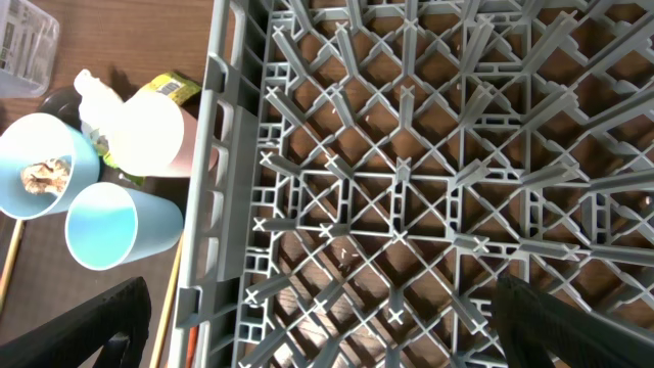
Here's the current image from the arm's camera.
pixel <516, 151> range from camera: 29.6 centimetres.
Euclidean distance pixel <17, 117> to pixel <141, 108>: 29.0 centimetres.
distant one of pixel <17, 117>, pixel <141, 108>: Pixel <17, 117>.
